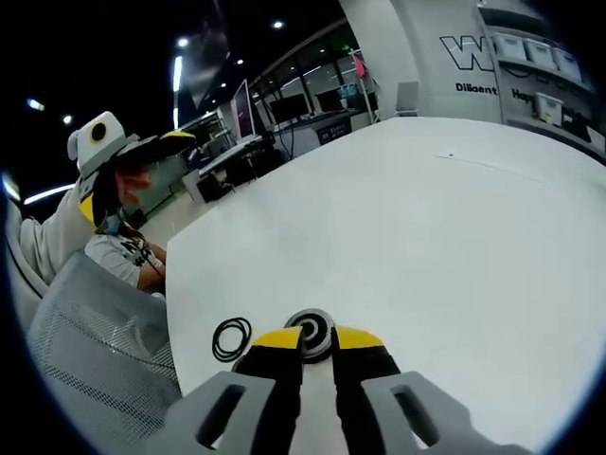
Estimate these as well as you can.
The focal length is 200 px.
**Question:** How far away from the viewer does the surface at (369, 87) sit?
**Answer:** approx. 198 cm

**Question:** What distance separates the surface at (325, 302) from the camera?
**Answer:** approx. 18 cm

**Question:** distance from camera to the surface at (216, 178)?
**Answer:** approx. 343 cm

